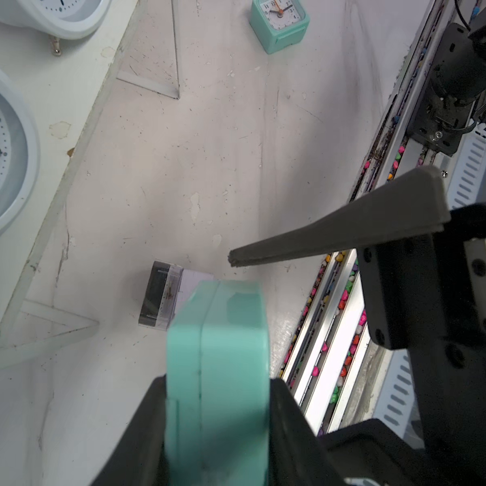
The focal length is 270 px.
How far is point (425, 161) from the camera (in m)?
0.38
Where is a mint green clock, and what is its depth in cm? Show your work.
Position in the image: (279, 19)
Opposite edges: (252, 26), (307, 26)
Size in pixels = 307 - 252 = 55 px
Actual size ≈ 7.4 cm
Depth = focal length · actual size / size in pixels = 270 · 7.4 / 55 = 36.3 cm
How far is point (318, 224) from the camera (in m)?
0.11
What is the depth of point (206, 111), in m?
0.36
